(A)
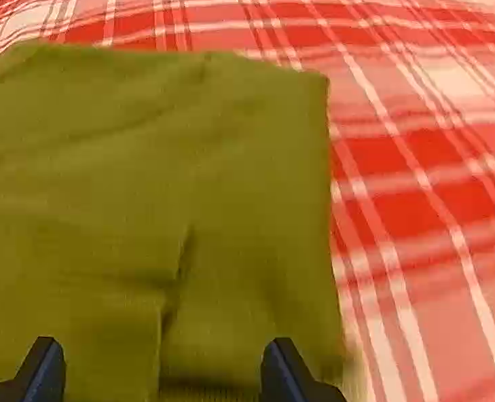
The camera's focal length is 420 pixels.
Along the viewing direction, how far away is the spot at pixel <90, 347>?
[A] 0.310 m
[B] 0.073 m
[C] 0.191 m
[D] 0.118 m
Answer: [D]
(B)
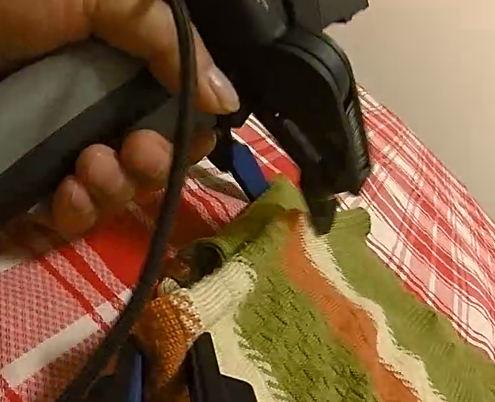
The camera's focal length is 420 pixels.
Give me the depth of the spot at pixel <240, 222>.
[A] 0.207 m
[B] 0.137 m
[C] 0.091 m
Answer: [A]
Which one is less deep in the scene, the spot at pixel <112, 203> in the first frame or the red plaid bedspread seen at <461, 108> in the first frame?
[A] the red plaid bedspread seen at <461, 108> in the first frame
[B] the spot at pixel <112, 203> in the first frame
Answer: [B]
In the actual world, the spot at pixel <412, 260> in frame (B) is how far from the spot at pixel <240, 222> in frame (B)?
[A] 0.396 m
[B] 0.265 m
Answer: [B]
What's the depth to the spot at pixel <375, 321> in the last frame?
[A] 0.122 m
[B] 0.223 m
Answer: [B]
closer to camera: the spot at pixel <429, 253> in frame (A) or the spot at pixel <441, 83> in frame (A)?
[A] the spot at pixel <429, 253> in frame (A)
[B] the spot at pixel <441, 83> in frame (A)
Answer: [A]
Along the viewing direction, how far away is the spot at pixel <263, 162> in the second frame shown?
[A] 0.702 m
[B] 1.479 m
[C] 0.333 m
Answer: [C]
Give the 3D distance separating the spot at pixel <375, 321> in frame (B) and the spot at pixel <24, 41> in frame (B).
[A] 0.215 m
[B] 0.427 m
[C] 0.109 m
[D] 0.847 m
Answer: [A]
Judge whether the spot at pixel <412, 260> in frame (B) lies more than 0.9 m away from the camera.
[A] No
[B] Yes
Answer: [A]
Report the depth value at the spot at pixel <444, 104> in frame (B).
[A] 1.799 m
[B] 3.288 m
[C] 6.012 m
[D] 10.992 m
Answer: [A]
